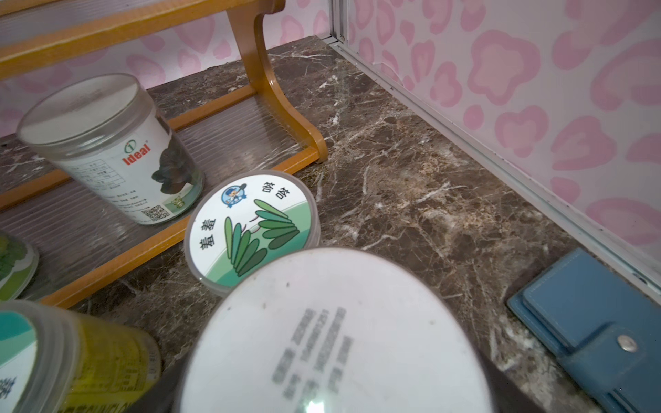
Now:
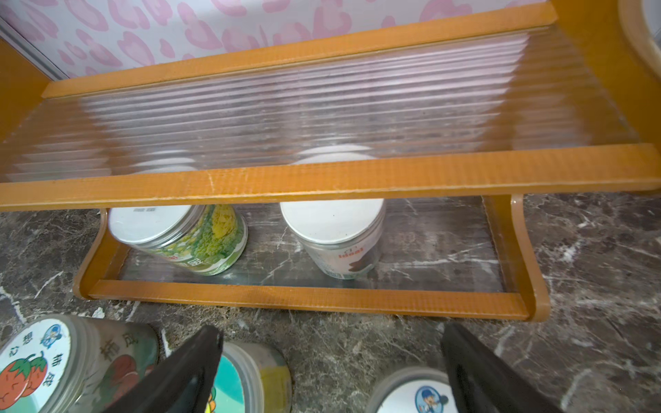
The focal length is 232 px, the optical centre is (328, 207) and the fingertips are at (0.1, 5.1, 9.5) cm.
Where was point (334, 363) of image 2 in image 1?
[197, 290]
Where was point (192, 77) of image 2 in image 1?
out of view
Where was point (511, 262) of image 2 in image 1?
[297, 132]
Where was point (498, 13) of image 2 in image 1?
out of view
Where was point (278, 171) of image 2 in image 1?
out of view
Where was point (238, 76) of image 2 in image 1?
out of view
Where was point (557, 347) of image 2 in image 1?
[349, 167]
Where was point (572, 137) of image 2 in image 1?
out of view
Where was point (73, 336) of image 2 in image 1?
out of view
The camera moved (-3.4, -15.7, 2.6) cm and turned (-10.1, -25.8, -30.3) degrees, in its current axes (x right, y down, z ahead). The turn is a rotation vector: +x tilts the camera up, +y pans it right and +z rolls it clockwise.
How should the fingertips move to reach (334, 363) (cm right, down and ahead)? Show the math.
Same point in image 1: (197, 290)
Lens distortion: small
Corrected for the turn = (197, 290) rotated by (10.1, 25.8, 30.3) degrees = (301, 200)
Shift in y = 200 - 363 = -163 px
Pixels from centre = 200 - 207 = -7 px
Depth = (focal length * move down - pixels from centre * move ahead) / shift = (232 * (-15.7) - (-7) * 2.6) / (-163) = (-3642.4 - (-18.2)) / (-163) = -3624.2 / (-163) = 22.2 cm
Right of the camera ~ 0.6 cm
Down from the camera ~ 14.0 cm
From the fingertips = (right, down, depth) - fingertips = (0.6, 14.0, 22.2) - (0.1, 5.1, 9.5) = (0.5, 8.9, 12.7) cm
Is that point where the fingertips would close? no
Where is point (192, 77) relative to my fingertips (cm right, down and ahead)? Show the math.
Same point in image 1: out of view, so can't triangulate
Estimated depth ~ 21.5 cm
Right of the camera ~ -12.6 cm
Down from the camera ~ -11.3 cm
From the fingertips = (right, down, depth) - fingertips = (-12.6, -11.3, 21.5) - (0.1, 5.1, 9.5) = (-12.7, -16.4, 12.0) cm
Is that point where the fingertips would close? no
